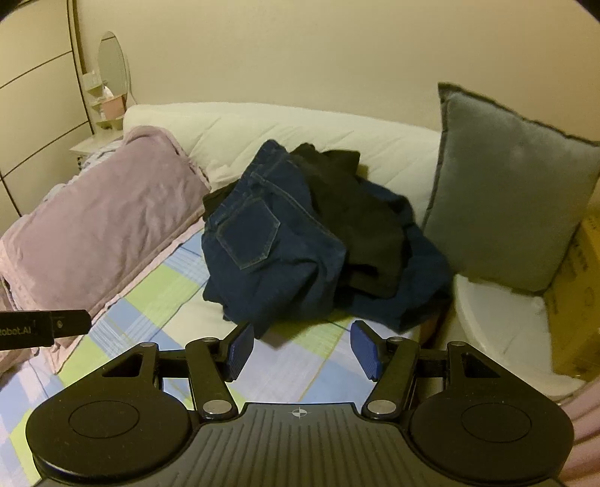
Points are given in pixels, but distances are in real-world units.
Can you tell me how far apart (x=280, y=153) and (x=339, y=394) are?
494 mm

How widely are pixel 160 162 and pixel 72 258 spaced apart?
40.6 centimetres

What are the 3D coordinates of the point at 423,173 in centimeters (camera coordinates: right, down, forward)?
(26.8, -18.6, 54.6)

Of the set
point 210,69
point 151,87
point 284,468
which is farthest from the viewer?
point 151,87

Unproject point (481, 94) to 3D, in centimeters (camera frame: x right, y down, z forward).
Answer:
(42.0, -38.3, 46.0)

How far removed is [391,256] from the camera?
50.1 centimetres

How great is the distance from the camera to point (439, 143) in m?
0.527

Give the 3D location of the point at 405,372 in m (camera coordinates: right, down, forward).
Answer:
(0.030, 0.033, 0.071)

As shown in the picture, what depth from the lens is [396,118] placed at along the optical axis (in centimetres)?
61.6

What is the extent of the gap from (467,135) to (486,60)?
247mm

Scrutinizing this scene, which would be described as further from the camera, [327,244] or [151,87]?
[151,87]

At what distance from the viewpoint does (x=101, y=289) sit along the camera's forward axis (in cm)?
58.1

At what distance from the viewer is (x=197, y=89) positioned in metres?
0.845

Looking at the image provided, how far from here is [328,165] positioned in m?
0.563

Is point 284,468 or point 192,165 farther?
point 192,165

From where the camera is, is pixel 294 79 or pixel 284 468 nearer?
pixel 284 468

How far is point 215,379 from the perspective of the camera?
0.069 meters

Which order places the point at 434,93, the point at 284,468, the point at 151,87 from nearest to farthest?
the point at 284,468 → the point at 434,93 → the point at 151,87

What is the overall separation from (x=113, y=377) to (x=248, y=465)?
5.3 centimetres

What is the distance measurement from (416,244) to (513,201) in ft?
0.780

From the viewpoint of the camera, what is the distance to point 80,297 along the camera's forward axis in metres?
0.540

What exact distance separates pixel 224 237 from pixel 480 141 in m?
0.535

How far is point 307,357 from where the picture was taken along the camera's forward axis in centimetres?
48.3
